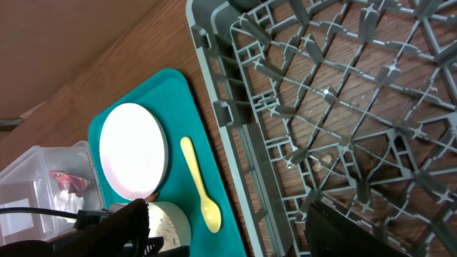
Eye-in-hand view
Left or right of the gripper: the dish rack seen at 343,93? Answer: right
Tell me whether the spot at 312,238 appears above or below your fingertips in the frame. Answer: below
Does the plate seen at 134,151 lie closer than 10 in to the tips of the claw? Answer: no
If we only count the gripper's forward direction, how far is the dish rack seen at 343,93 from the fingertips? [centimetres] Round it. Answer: 20
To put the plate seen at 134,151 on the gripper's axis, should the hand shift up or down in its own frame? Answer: down
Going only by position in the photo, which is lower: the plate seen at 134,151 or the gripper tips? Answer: the gripper tips
